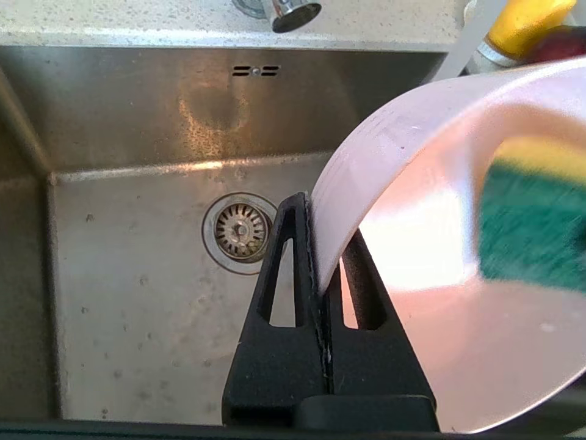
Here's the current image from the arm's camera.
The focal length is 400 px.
How far back from the lens is the spot at x=135, y=157? [cm] Digits only.
49.0
How far back from the lens is the spot at x=226, y=269? [cm] Digits only.
51.5
How far back from the lens is the spot at x=195, y=275? [cm] Digits only.
49.8
How far back from the lens is the spot at x=196, y=236? [cm] Digits only.
51.6
How far back from the lens is the spot at x=59, y=24? [cm] Digits only.
30.7
How far back from the lens is the spot at x=13, y=366? [cm] Digits only.
29.9
Let me know whether the spot at x=574, y=47 is farther from the camera than 20 centimetres.
yep
